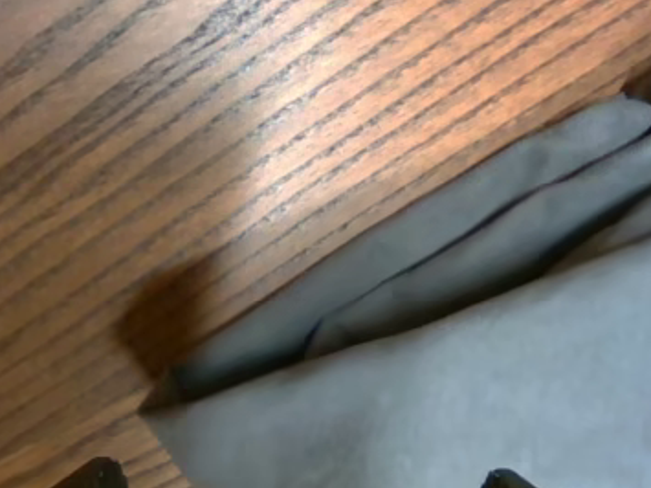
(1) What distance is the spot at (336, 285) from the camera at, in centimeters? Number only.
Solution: 17.2
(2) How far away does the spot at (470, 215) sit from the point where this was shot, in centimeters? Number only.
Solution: 17.8
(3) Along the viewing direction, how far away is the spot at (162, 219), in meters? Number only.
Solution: 0.158
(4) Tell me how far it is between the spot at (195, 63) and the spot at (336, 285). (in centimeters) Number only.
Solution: 7.1
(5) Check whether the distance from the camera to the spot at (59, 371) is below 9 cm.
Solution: nope
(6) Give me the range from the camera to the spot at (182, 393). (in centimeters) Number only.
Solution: 16.7
